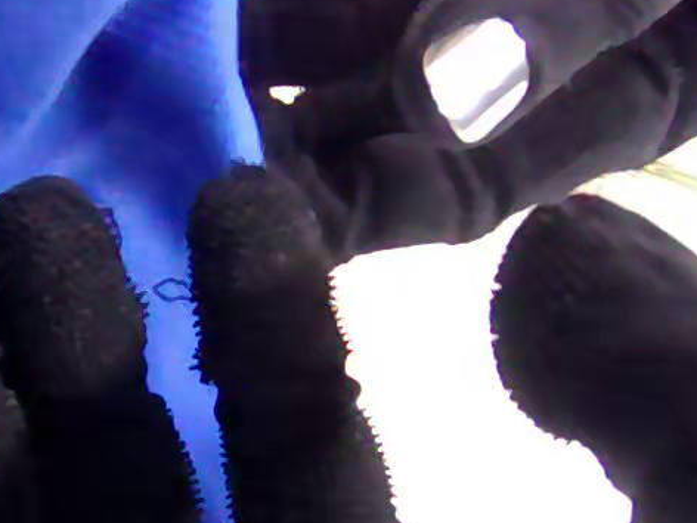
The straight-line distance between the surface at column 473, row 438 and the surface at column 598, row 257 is 0.595 m.
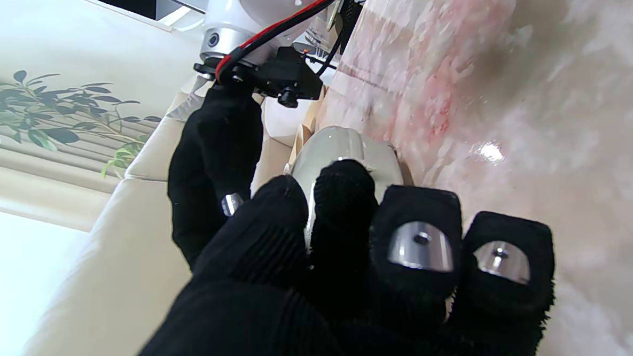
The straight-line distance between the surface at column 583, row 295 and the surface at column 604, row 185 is 0.049 m.
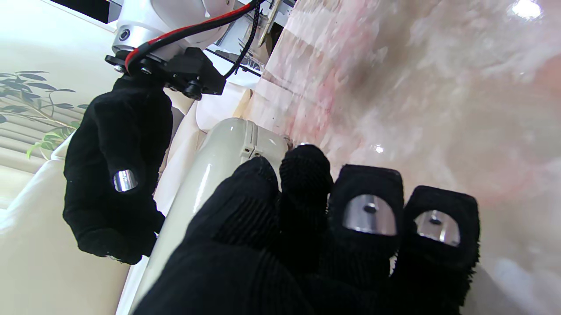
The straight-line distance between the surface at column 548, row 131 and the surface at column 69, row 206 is 0.275 m.
